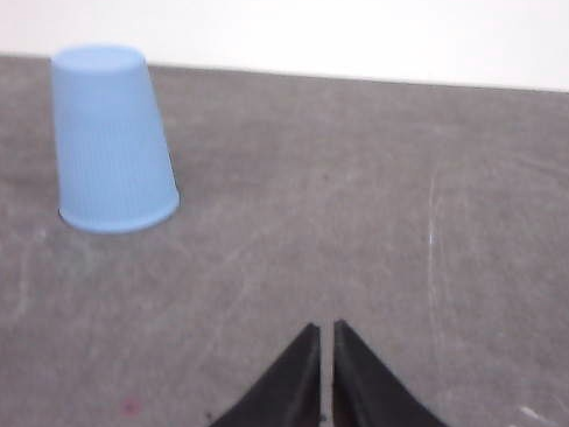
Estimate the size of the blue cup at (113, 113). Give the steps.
Physical size ≈ 12.4 cm
Endpoints: (109, 45), (121, 231)
Size in pixels = sqrt((121 - 109)^2 + (231 - 45)^2) = 186 px
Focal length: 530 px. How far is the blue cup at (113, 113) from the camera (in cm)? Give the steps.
Distance from the camera = focal length * physical size / size in pixels = 530 * 12.4 / 186 = 35.3 cm
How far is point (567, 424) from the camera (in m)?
0.257
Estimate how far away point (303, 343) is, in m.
0.112
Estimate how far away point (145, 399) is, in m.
0.252
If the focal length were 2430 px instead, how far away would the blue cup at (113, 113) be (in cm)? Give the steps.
Distance from the camera = focal length * physical size / size in pixels = 2430 * 12.4 / 186 = 162.0 cm
